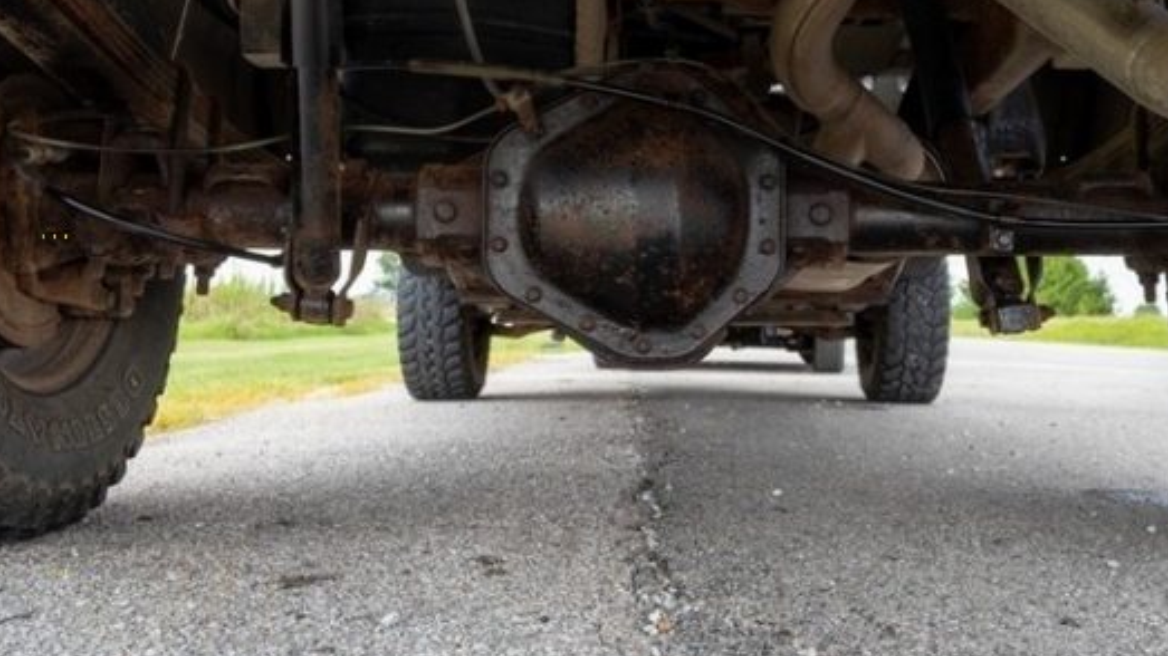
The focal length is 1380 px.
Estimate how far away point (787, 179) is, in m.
1.570
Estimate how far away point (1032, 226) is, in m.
1.573
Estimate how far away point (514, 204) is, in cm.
152.5
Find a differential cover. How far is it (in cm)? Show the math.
Pixel: (633, 226)
Endpoints: (487, 195), (782, 257)
Apparent size = √((782 − 487)² + (257 − 195)²) = 301 px
Real size ≈ 33.2 cm
Depth = focal length × real size / apparent size = 1380 × 33.2 / 301 = 152.2 cm
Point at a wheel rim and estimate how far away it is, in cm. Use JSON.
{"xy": [14, 251], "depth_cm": 155.1}
